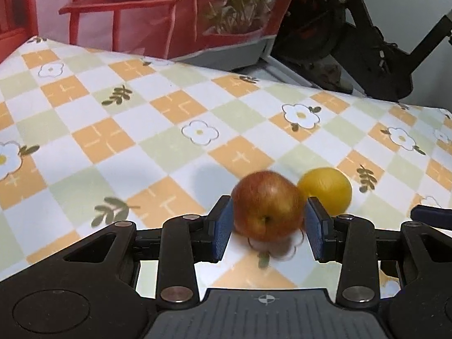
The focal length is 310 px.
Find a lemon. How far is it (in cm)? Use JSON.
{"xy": [327, 184], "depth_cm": 28.2}
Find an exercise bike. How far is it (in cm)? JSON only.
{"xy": [315, 29], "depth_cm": 134.9}
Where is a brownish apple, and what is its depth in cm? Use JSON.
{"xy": [267, 204], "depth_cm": 24.5}
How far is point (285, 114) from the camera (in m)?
0.435
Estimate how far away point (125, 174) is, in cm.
28.2
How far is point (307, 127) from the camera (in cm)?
42.9
